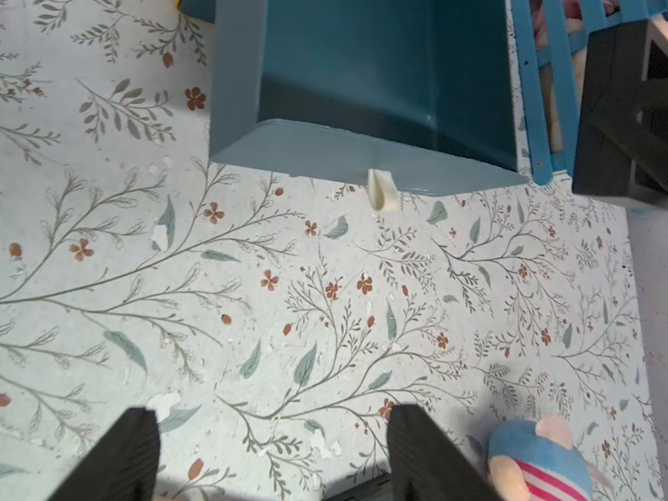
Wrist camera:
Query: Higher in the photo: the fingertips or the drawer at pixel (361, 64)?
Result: The drawer at pixel (361, 64).
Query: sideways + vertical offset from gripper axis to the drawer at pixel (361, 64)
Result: Right: 5.1 centimetres / up: 4.4 centimetres.
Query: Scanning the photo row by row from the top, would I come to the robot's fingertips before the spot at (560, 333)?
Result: No.
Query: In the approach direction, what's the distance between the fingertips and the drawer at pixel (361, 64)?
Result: 20.9 centimetres.
